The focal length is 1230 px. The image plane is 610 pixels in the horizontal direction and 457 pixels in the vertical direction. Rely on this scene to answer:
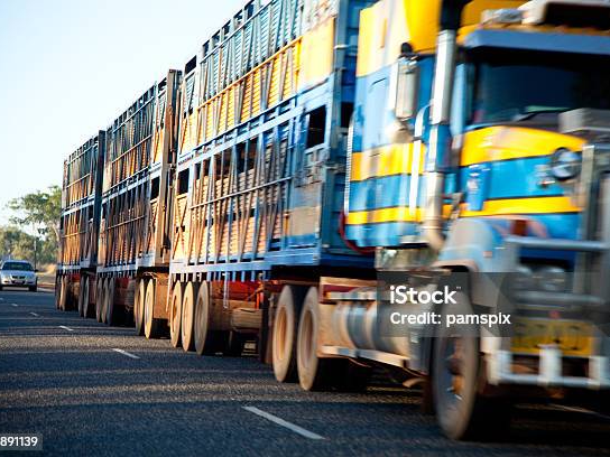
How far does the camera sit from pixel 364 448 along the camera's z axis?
9.22 metres

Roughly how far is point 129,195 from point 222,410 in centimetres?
1903

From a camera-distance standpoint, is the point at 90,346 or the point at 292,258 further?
the point at 90,346

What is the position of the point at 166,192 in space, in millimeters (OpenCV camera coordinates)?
(-2774, -730, 24742)

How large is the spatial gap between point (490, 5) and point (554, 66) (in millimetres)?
1175

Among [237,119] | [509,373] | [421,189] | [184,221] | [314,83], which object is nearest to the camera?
[509,373]

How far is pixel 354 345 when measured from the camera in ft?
40.9

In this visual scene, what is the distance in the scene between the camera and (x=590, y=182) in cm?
862

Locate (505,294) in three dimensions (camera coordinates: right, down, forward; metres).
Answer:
(1.40, 0.46, 8.60)

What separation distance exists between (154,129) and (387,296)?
1582 centimetres

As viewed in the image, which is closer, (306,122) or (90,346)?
(306,122)

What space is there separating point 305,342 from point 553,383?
20.4 ft

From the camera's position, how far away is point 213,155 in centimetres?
2039

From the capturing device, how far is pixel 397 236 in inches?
451

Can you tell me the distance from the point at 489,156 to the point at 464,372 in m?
1.72

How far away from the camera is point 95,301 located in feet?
110

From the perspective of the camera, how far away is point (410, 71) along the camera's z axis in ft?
33.7

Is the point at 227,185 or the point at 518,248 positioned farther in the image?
the point at 227,185

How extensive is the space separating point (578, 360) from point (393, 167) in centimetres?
362

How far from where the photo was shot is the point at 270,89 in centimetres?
1669

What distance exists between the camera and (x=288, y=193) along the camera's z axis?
1531cm

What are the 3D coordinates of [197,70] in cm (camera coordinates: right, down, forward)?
(-196, -291, 2263)

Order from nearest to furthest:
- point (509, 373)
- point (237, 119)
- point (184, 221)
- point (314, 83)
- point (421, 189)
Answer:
1. point (509, 373)
2. point (421, 189)
3. point (314, 83)
4. point (237, 119)
5. point (184, 221)
